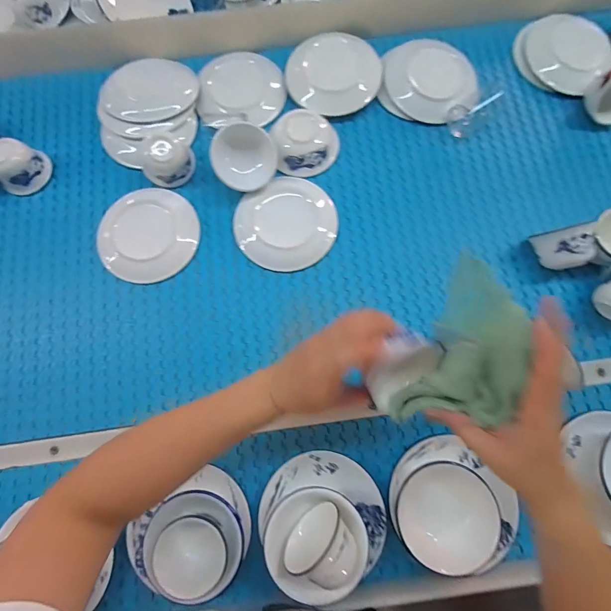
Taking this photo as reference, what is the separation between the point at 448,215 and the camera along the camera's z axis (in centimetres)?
52.8

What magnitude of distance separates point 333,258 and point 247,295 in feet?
0.454

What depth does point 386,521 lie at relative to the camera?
16.51 inches

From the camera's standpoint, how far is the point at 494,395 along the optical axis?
0.901 feet

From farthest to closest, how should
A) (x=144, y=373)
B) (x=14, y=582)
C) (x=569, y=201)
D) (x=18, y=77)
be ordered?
1. (x=18, y=77)
2. (x=569, y=201)
3. (x=144, y=373)
4. (x=14, y=582)

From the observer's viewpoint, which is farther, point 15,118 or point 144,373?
point 15,118

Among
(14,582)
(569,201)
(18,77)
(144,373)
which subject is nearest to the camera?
(14,582)

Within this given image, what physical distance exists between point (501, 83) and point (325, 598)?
78.9 cm

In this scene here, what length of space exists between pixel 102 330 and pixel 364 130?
0.514 m

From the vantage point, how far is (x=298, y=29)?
60.5 cm

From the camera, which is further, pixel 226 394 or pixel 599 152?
pixel 599 152

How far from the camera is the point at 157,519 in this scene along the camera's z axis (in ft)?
1.284

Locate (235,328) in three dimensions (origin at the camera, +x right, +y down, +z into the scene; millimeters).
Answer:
(-100, 32, 491)

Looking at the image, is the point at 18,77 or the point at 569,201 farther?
the point at 18,77

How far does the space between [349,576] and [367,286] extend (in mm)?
350

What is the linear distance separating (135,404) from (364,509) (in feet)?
1.094

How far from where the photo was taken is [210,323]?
1.618 ft

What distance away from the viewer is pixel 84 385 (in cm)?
47.9

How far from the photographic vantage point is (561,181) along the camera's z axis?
21.44 inches

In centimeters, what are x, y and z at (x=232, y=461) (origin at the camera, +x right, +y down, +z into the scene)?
(-9.6, 20.5, 44.9)

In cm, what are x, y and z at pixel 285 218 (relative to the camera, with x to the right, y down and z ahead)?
(-2.9, -12.7, 50.1)

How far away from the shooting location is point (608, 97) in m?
0.527

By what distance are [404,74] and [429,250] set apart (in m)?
0.305
